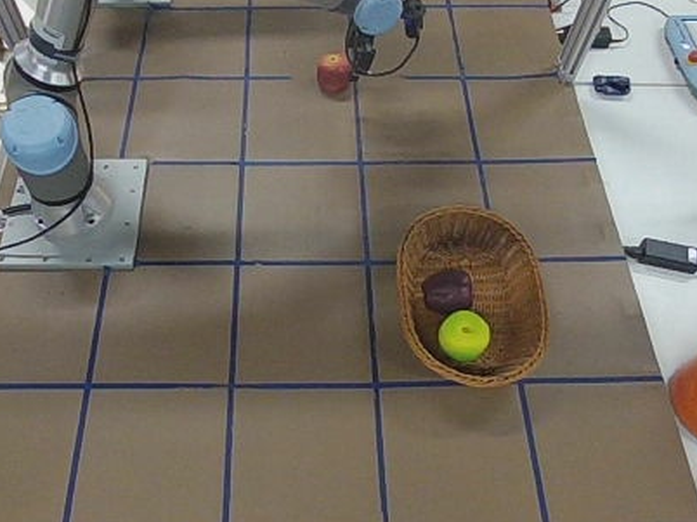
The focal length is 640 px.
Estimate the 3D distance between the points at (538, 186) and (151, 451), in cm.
88.2
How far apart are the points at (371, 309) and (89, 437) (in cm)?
51.9
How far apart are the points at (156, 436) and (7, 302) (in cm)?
38.3
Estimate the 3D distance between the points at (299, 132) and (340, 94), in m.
0.137
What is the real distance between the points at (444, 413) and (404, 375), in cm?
8.9
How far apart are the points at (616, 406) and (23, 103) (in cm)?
108.5
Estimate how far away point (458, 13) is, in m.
1.528
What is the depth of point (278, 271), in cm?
117.5
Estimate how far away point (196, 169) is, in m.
1.298
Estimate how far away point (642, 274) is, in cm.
125.3
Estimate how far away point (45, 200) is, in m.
1.110
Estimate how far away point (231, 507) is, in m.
0.970
